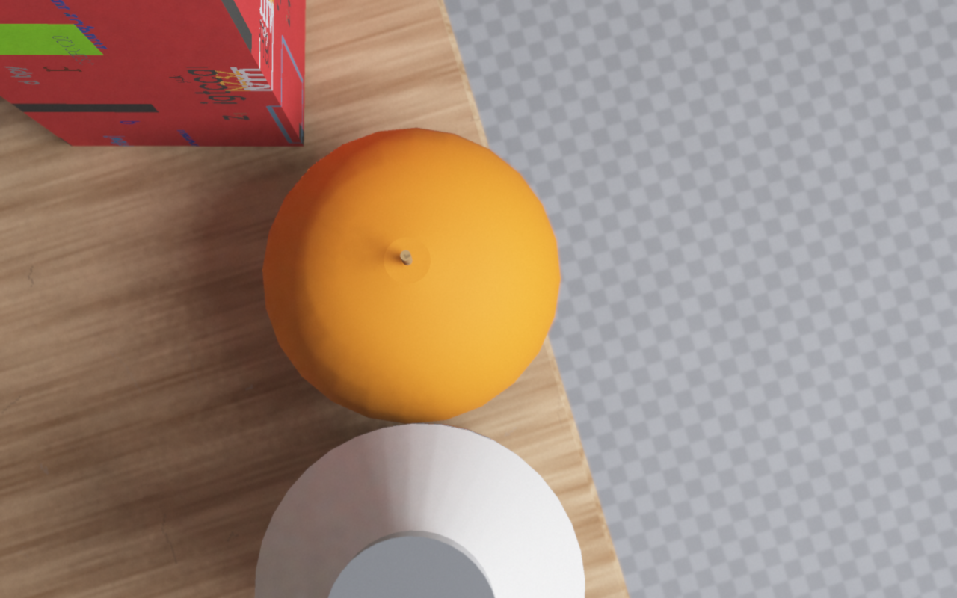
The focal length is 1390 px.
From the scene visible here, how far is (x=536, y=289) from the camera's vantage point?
0.351 meters

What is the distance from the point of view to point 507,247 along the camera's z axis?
344mm

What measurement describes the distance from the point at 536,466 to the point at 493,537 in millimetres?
141

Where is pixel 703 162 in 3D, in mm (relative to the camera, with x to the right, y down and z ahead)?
(199, -121, 1231)

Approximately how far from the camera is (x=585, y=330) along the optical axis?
1217mm

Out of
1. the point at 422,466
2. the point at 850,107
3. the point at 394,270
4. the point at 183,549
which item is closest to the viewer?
the point at 422,466

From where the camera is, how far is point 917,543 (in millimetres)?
1204

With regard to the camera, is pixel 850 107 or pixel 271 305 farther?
pixel 850 107

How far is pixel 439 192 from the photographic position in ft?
1.123

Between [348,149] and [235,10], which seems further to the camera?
[348,149]

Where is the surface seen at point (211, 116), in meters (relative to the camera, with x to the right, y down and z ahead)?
(-0.071, -0.049, 0.371)

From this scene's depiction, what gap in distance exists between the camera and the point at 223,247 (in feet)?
1.346

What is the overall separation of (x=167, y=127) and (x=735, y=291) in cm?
89.3

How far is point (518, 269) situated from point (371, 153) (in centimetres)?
4.7

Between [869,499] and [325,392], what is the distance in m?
0.938

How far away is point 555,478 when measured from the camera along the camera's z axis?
0.405m

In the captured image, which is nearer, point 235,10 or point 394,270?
point 235,10

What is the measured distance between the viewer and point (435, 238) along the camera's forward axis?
0.338m

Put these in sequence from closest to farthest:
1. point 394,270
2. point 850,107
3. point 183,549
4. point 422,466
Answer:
point 422,466, point 394,270, point 183,549, point 850,107

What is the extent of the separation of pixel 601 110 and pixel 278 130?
869 millimetres

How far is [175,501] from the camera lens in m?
0.403

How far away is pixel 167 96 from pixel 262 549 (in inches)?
4.90

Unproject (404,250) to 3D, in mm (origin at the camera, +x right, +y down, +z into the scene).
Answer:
(-18, -11, 327)
